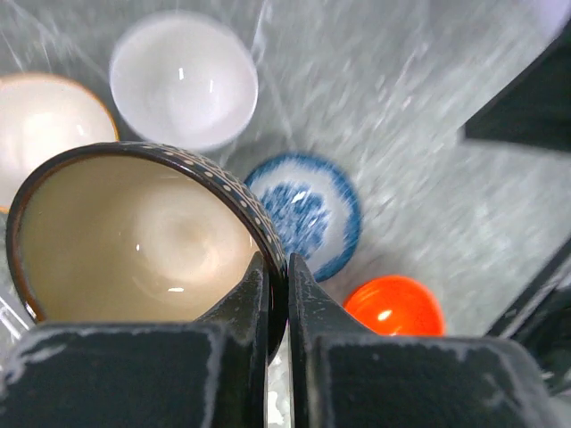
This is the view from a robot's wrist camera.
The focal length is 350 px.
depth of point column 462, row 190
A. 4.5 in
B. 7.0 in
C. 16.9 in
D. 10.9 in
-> C
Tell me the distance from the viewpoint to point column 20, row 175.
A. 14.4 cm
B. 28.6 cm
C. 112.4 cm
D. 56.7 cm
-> B
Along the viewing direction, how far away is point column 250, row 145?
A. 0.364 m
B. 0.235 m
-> A
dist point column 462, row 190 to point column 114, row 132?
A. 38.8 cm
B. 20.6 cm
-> A
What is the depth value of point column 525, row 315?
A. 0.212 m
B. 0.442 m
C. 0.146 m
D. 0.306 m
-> B
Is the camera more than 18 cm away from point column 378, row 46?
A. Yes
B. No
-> A
